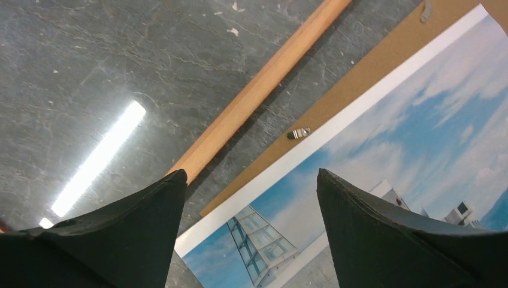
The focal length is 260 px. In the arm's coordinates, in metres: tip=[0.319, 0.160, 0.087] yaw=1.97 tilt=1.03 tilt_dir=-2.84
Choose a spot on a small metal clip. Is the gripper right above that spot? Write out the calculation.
Small metal clip: at (299, 133)
Going straight down, the gripper lands at: (238, 177)
Offset right in the image ≈ 0.054 m
Offset up in the image ≈ 0.039 m
Image right, in the arm's axes = (cos(yaw), sin(yaw)) = (cos(1.97), sin(1.97)) = (-0.389, 0.921)
Image up, in the arm's axes = (-sin(yaw), cos(yaw)) = (-0.921, -0.389)
Move = offset right × image right + offset up × image up = 0.054 × (-0.389, 0.921) + 0.039 × (-0.921, -0.389) = (-0.057, 0.035) m
Goal = tip + move = (0.319, 0.160) + (-0.057, 0.035) = (0.262, 0.195) m
Distance to move = √((-0.057)² + 0.035²) = 0.067 m
Lined up (within 0.02 m)? 0.067 ≥ 0.02, so no
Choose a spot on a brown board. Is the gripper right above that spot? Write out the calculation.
Brown board: at (413, 33)
Going straight down, the gripper lands at: (238, 177)
Offset right in the image ≈ 0.178 m
Offset up in the image ≈ 0.145 m
Image right, in the arm's axes = (cos(yaw), sin(yaw)) = (cos(1.97), sin(1.97)) = (-0.389, 0.921)
Image up, in the arm's axes = (-sin(yaw), cos(yaw)) = (-0.921, -0.389)
Move = offset right × image right + offset up × image up = 0.178 × (-0.389, 0.921) + 0.145 × (-0.921, -0.389) = (-0.203, 0.108) m
Goal = tip + move = (0.319, 0.160) + (-0.203, 0.108) = (0.116, 0.268) m
Distance to move = √((-0.203)² + 0.108²) = 0.230 m
Lined up (within 0.02 m)? 0.230 ≥ 0.02, so no
